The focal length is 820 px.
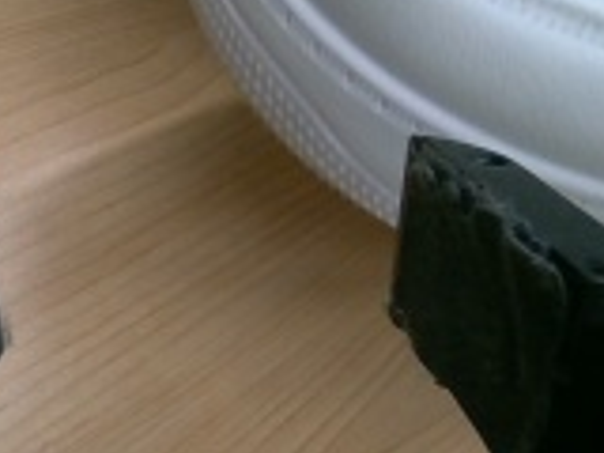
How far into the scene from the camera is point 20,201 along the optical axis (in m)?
0.209

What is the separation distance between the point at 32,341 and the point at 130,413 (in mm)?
30

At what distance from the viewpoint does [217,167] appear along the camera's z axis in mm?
247

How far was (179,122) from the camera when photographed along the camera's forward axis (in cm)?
24.8

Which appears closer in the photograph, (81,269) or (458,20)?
(458,20)

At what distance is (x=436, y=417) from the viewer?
245 mm

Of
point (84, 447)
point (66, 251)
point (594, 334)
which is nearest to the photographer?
point (594, 334)

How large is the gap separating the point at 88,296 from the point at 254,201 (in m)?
0.063

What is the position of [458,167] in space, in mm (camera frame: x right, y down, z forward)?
(17, -7, 99)

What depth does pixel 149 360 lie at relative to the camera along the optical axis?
20.8 centimetres

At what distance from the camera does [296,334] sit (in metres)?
0.234

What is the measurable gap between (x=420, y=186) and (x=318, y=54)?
0.068 metres

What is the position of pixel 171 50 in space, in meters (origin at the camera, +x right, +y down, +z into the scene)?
(-0.042, -0.057, 0.260)

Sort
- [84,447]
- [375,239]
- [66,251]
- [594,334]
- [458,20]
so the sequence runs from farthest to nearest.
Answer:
[375,239], [66,251], [84,447], [458,20], [594,334]

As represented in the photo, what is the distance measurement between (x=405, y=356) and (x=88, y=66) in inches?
4.98

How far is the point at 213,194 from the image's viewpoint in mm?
242

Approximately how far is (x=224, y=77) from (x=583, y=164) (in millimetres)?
126

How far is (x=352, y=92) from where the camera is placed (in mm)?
164

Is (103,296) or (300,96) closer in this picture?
(300,96)

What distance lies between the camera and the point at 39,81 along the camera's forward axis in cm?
23.0

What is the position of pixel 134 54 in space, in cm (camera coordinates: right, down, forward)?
(-5.2, -5.4, 25.2)

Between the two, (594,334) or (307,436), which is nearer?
(594,334)

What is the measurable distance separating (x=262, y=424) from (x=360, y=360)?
38mm
